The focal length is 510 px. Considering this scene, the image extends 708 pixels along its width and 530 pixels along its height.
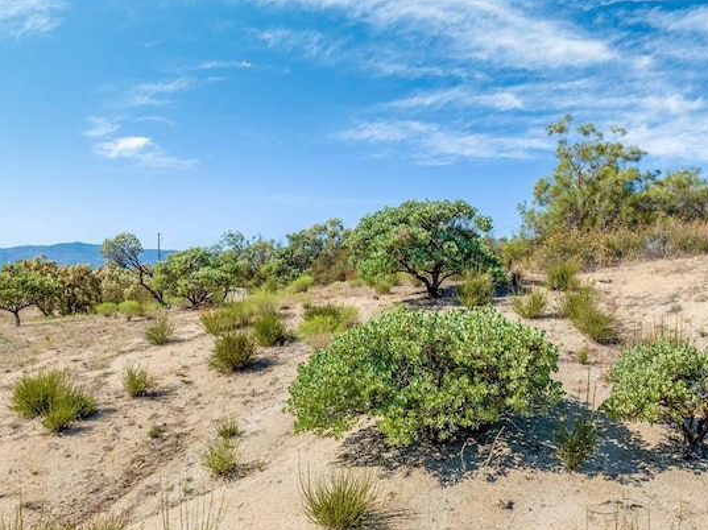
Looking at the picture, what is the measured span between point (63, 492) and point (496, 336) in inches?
203

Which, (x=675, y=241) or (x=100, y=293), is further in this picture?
(x=100, y=293)

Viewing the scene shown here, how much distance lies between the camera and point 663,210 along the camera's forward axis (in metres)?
24.4

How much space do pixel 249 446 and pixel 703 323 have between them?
27.7 feet

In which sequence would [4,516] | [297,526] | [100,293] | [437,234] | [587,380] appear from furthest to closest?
1. [100,293]
2. [437,234]
3. [587,380]
4. [4,516]
5. [297,526]

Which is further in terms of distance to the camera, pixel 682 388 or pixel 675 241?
pixel 675 241

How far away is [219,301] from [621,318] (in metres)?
12.0

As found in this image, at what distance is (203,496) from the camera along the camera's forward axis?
17.5ft

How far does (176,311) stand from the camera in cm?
1801

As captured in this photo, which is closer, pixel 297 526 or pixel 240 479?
pixel 297 526

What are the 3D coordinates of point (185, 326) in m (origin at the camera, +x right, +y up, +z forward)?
(-4.34, -1.58, 13.35)

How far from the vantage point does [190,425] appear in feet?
24.3

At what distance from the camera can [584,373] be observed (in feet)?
24.2

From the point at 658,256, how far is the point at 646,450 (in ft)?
42.7

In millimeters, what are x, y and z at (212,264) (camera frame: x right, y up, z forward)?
(-5201, 23, 19072)

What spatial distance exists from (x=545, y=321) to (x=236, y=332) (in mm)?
6072

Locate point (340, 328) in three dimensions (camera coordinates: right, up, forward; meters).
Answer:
(-0.24, -1.20, 9.58)

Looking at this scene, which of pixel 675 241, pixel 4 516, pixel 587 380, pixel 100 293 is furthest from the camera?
pixel 100 293

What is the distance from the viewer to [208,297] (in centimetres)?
1887

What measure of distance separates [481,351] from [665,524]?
196 centimetres

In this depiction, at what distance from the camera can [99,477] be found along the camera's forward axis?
621cm

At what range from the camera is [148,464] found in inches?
254

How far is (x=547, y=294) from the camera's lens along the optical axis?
12111 mm
